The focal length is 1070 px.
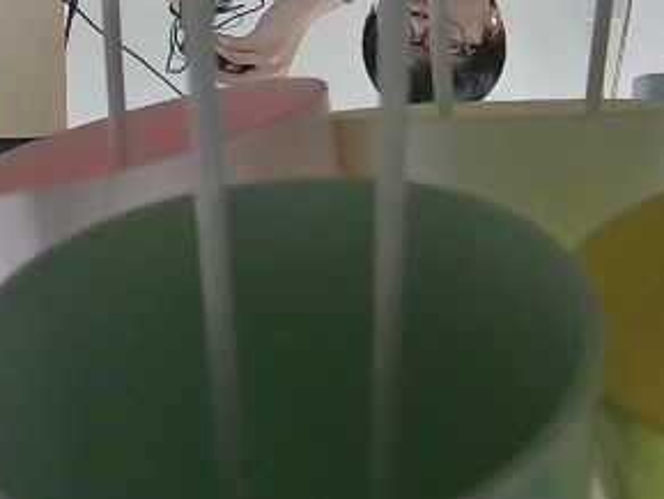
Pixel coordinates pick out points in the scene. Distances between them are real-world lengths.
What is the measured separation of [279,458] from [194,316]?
26mm

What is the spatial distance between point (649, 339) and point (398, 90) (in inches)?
2.23

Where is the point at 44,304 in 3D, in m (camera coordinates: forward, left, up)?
(0.141, 0.038, -0.007)

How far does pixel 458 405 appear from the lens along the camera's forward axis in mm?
156

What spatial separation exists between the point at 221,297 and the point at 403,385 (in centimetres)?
4.2

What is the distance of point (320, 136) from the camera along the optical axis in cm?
19.1

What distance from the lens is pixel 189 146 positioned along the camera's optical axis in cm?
18.1

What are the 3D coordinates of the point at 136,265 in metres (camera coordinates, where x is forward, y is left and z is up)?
(0.151, 0.028, -0.002)

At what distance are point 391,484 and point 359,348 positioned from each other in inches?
0.90

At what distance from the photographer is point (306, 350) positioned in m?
0.161

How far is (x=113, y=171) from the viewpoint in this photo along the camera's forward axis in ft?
0.554

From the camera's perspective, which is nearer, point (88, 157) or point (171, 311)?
point (171, 311)

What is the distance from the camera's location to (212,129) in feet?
0.392

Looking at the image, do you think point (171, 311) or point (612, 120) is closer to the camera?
point (171, 311)

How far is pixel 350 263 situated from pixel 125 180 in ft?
0.130

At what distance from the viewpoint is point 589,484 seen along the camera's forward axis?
0.117m

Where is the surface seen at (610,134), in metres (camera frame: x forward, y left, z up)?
(0.194, -0.049, 0.021)

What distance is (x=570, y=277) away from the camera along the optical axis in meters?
0.128

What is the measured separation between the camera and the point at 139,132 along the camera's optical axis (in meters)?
0.198

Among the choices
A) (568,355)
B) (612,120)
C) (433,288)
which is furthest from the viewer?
(612,120)

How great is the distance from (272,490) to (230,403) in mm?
36

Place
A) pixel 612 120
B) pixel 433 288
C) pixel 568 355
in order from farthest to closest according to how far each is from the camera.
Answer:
pixel 612 120 > pixel 433 288 > pixel 568 355

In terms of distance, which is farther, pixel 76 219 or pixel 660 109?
pixel 660 109
